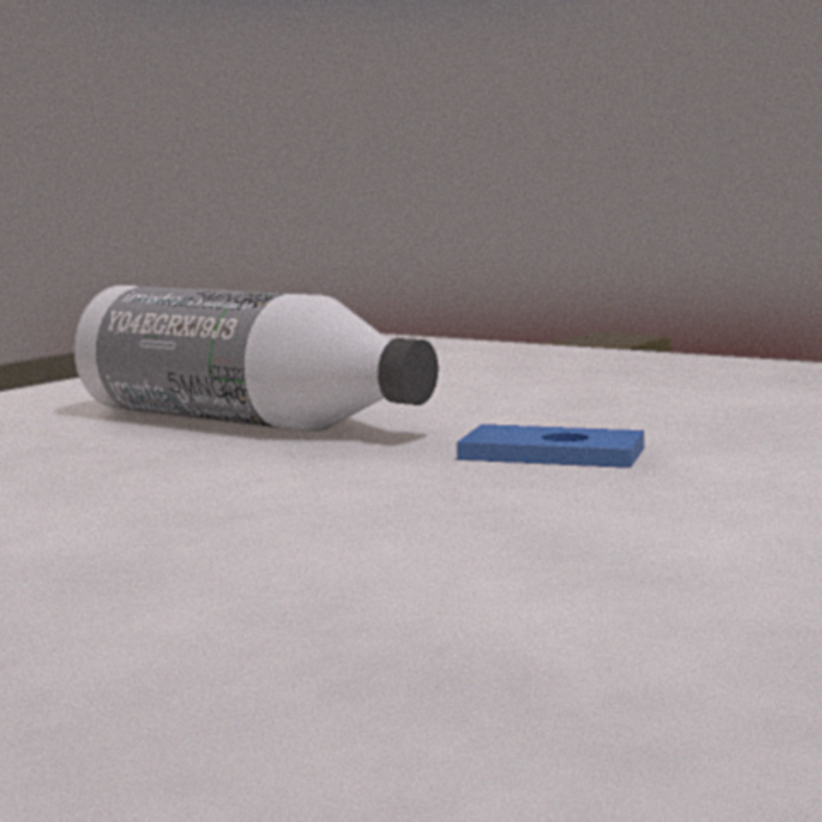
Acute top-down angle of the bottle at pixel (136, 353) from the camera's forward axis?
Around 55°.
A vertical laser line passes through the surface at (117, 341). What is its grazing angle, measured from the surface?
Around 15°.
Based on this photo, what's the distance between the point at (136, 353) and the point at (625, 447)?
Around 0.250 m.
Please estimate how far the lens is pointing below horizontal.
Around 10°.
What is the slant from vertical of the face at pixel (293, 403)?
Around 27°.
